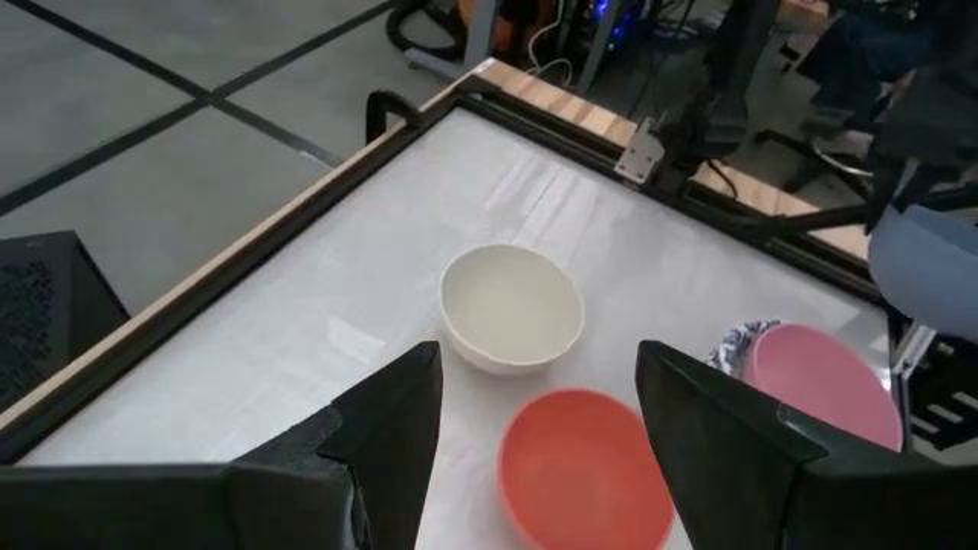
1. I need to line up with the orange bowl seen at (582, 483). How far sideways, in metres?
0.072 meters to the right
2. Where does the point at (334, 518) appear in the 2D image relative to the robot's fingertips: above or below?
below
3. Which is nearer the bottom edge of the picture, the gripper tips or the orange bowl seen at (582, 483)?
the orange bowl seen at (582, 483)
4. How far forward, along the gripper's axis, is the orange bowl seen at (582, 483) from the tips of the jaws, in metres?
~0.272 meters
